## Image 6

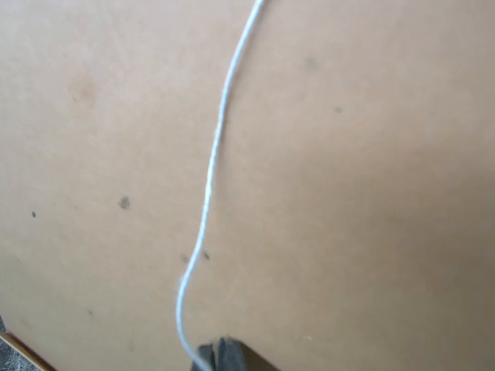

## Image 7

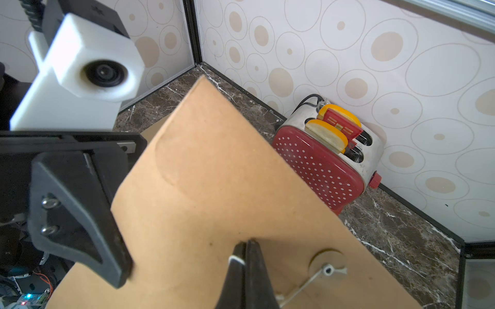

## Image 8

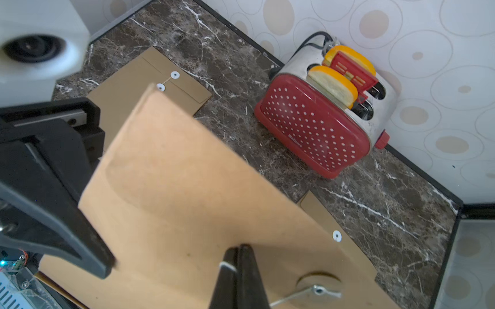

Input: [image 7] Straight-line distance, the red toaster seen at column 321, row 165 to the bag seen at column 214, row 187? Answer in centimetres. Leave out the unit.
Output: 37.9
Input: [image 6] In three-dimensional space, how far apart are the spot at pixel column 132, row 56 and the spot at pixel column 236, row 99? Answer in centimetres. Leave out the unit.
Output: 3.0
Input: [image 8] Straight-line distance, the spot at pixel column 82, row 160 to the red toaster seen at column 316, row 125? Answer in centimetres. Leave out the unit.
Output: 38.9
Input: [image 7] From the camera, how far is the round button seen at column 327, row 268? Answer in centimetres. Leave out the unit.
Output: 9.0
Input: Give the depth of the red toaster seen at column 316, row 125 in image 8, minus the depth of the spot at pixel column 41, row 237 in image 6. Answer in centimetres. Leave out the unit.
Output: 29.0
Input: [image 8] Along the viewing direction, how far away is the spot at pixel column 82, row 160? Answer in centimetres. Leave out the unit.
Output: 11.2
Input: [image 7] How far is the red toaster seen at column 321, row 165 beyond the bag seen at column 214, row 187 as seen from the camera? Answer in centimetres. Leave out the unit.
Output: 32.6
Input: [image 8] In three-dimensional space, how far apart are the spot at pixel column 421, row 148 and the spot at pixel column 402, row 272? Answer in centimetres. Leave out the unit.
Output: 31.8
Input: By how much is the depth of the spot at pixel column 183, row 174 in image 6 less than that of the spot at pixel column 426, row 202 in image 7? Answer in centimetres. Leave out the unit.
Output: 46.9
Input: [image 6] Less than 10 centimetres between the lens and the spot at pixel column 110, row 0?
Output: Yes.
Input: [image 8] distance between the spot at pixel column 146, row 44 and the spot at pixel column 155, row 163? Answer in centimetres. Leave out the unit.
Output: 65.4
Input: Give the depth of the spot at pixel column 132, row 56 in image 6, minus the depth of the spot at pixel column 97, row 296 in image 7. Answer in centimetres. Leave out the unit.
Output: -4.9
